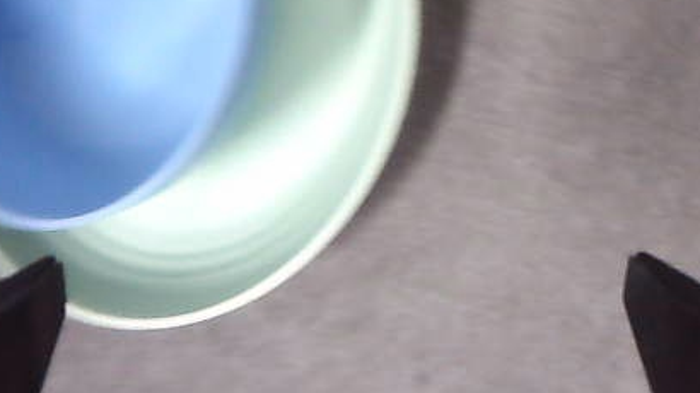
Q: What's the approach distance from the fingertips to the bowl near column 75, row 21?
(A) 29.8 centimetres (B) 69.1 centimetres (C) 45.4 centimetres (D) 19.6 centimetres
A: (D) 19.6 centimetres
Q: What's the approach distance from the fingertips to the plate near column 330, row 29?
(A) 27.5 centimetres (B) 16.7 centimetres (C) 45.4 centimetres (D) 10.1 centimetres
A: (B) 16.7 centimetres
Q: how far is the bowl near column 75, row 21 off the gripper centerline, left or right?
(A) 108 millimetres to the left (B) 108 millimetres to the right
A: (A) 108 millimetres to the left
